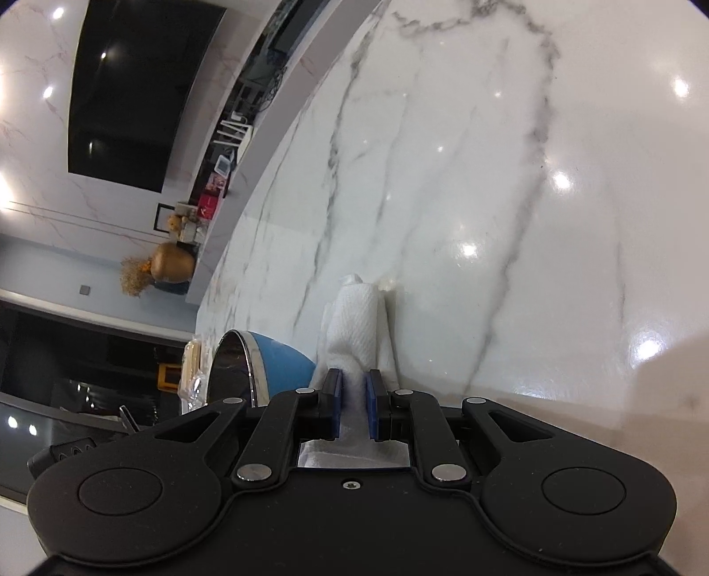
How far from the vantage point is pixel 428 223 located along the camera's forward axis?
16.9 centimetres

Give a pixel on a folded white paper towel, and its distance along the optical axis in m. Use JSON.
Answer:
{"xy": [359, 319], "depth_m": 0.147}

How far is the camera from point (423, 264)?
16.6 cm

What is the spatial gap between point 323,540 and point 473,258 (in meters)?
0.128

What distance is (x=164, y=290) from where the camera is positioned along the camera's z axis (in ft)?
8.228

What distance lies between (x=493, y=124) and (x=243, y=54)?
1569 millimetres

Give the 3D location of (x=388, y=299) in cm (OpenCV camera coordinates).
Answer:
(2.0, 0.1, 18.5)

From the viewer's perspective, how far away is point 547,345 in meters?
0.103

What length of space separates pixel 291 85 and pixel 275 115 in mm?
167

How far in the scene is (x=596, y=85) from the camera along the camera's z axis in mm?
89

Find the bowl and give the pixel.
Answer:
[270,368]

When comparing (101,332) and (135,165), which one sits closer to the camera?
(135,165)

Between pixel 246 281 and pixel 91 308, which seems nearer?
pixel 246 281

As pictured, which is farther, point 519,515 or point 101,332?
point 101,332

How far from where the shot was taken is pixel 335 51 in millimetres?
1027

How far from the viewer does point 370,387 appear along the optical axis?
0.110 meters

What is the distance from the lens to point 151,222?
1.994 meters

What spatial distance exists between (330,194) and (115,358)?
332.9 cm

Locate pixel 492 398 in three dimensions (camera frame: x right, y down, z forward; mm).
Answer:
(55, 39, 118)
